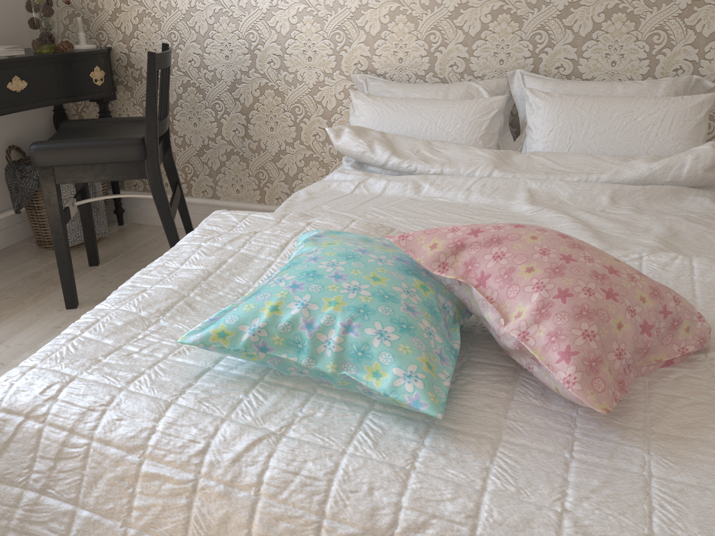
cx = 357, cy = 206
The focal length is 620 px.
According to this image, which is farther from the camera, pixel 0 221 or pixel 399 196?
pixel 0 221

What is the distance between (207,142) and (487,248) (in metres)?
2.04

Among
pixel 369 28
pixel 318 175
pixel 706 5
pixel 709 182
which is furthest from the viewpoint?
pixel 318 175

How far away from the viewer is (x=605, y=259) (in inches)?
34.7

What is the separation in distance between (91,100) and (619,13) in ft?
7.11

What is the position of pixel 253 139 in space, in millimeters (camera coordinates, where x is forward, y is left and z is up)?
(2622, 441, 284)

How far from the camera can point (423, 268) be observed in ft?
3.02

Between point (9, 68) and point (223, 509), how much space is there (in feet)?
6.69

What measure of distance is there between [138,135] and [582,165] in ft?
4.75

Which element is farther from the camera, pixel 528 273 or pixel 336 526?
pixel 528 273

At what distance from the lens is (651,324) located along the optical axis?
822mm

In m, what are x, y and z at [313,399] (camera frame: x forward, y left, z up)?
(0.80, 0.06, -0.25)

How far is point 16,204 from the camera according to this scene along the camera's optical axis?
250 centimetres

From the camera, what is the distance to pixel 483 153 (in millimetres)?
1813

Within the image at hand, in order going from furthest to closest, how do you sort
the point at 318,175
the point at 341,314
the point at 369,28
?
the point at 318,175 > the point at 369,28 > the point at 341,314

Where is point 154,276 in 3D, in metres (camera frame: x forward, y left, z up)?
(1.15, 0.38, -0.13)

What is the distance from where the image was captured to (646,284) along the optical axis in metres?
0.87

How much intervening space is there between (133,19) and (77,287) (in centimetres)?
115

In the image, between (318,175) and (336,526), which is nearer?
(336,526)

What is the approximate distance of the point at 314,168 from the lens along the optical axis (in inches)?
101

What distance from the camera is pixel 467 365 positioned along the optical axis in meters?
0.88

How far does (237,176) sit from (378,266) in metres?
1.91

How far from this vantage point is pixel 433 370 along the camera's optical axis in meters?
0.77
